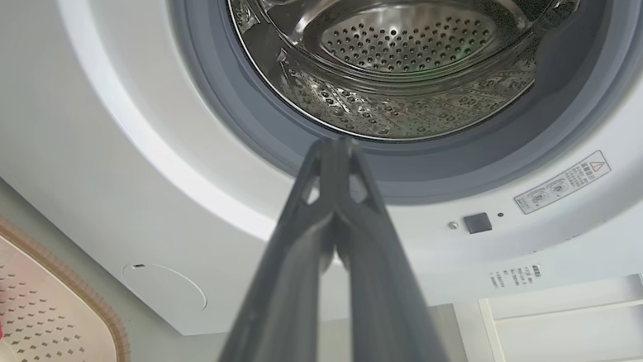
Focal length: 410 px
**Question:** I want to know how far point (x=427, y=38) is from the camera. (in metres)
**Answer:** The distance from the camera to point (x=427, y=38) is 0.666 metres.

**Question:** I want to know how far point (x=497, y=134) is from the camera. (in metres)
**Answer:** The distance from the camera to point (x=497, y=134) is 0.365 metres.

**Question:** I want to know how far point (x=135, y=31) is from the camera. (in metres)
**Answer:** The distance from the camera to point (x=135, y=31) is 0.327 metres.

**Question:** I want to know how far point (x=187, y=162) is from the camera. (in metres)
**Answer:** The distance from the camera to point (x=187, y=162) is 0.410 metres.

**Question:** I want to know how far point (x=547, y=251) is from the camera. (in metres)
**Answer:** The distance from the camera to point (x=547, y=251) is 0.377 metres.

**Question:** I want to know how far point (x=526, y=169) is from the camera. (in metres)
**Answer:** The distance from the camera to point (x=526, y=169) is 0.343 metres.

